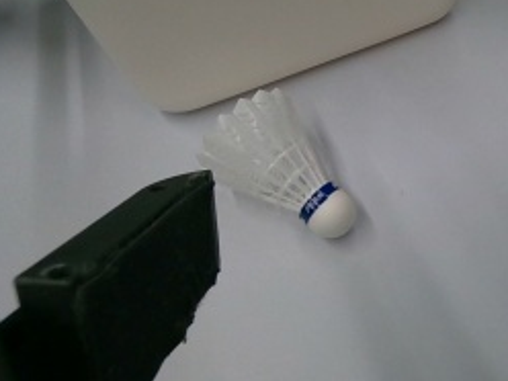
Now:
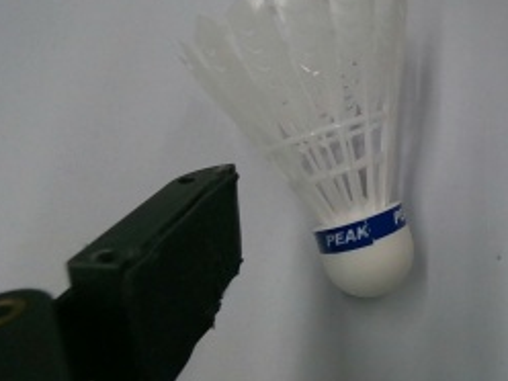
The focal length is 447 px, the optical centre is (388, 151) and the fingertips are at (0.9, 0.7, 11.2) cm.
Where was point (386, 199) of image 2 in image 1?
[324, 180]
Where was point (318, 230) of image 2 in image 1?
[299, 210]
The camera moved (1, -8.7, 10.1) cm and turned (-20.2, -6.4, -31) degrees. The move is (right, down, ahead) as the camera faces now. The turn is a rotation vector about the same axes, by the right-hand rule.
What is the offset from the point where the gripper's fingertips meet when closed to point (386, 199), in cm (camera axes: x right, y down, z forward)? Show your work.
In image 1: (324, 180)
Lens distortion: small
Without the rotation = (324, 180) rotated by (20.2, 6.4, 31) degrees = (408, 1)
Disparity in y = 1 - 199 = -198 px
Pixels from centre = 1 - 151 = -150 px
Depth = (focal length × move down - pixels from centre × move ahead) / disparity = (447 × (-8.7) - (-150) × 10.1) / (-198) = (-3888.9 - (-1515)) / (-198) = -2373.9 / (-198) = 12.0 cm
Right of the camera = (x - centre x) × depth / focal length = (386 - 388) × 12.0 / 447 = -0.1 cm
Down from the camera = (y - centre y) × depth / focal length = (199 - 151) × 12.0 / 447 = 1.3 cm
From the fingertips = (right, down, depth) - fingertips = (-0.1, 1.3, 12.0) - (0.9, 0.7, 11.2) = (-1.0, 0.6, 0.8) cm
Would the fingertips close on that exact spot? maybe
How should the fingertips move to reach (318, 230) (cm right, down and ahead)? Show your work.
In image 1: (299, 210)
Lens distortion: small
Without the rotation = (299, 210) rotated by (20.2, 6.4, 31) degrees = (371, 16)
Disparity in y = 16 - 230 = -214 px
Pixels from centre = 16 - 151 = -135 px
Depth = (focal length × move down - pixels from centre × move ahead) / disparity = (447 × (-8.7) - (-135) × 10.1) / (-214) = (-3888.9 - (-1363.5)) / (-214) = -2525.4 / (-214) = 11.8 cm
Right of the camera = (x - centre x) × depth / focal length = (318 - 388) × 11.8 / 447 = -1.8 cm
Down from the camera = (y - centre y) × depth / focal length = (230 - 151) × 11.8 / 447 = 2.1 cm
From the fingertips = (right, down, depth) - fingertips = (-1.8, 2.1, 11.8) - (0.9, 0.7, 11.2) = (-2.7, 1.4, 0.6) cm
Would the fingertips close on that exact spot? maybe
